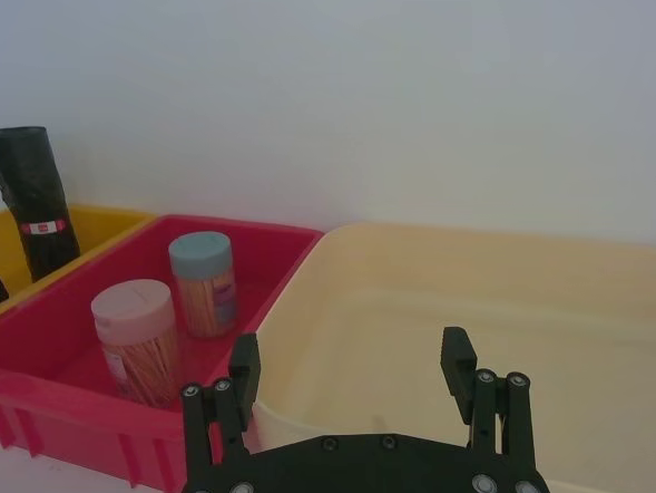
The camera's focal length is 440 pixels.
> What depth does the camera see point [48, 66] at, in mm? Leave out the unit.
416
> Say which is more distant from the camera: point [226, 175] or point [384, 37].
point [226, 175]
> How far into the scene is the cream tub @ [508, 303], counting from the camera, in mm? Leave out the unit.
390
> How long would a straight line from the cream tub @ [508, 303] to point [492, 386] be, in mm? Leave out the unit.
269
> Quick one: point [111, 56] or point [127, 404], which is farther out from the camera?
point [111, 56]
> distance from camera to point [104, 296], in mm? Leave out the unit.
285
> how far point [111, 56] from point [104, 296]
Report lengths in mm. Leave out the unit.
241
